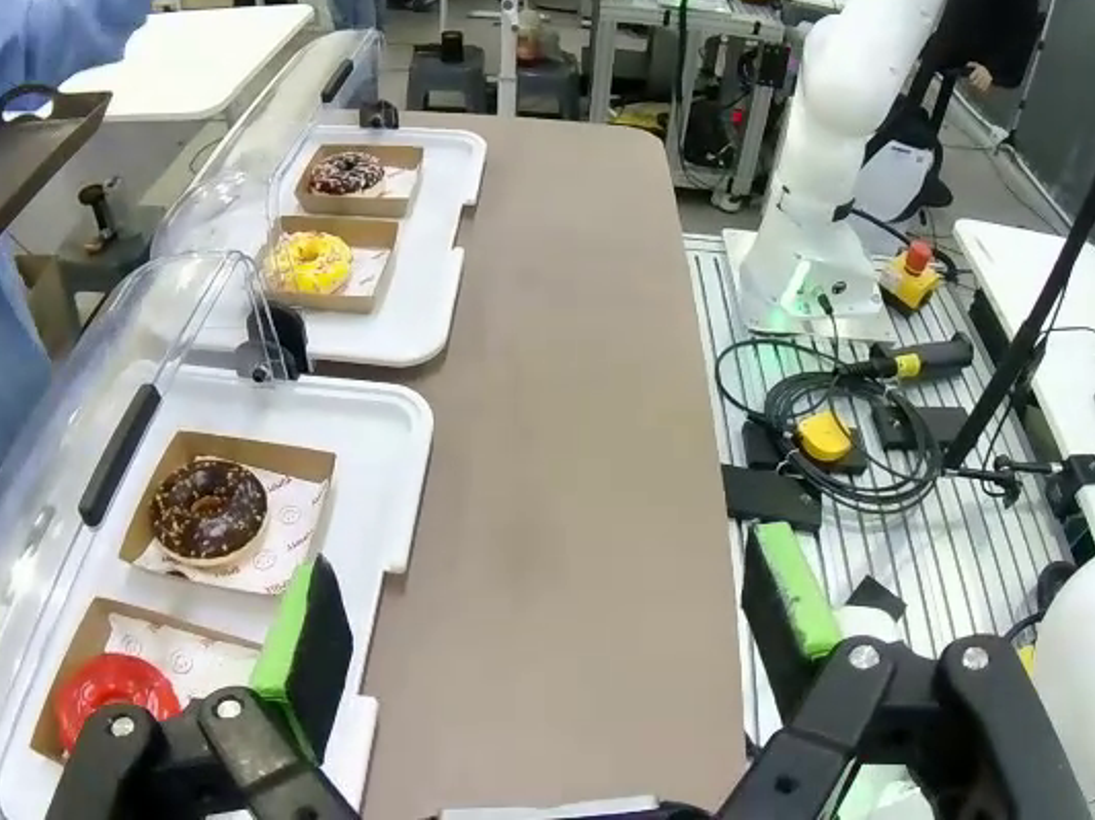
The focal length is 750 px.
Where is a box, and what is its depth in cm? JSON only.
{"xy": [403, 161], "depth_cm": 95.8}
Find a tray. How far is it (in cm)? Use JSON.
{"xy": [376, 428], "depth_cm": 62.6}
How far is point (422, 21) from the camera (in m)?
3.423
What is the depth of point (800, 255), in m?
0.926
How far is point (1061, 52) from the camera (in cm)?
236.5
